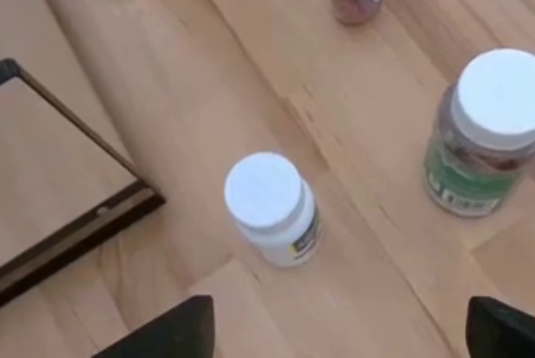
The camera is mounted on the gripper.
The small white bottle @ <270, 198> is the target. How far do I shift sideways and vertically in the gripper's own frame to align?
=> left 2.5 cm and down 3.0 cm
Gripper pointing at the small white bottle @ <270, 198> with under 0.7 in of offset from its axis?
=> no
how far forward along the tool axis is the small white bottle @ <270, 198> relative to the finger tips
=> about 17.9 cm
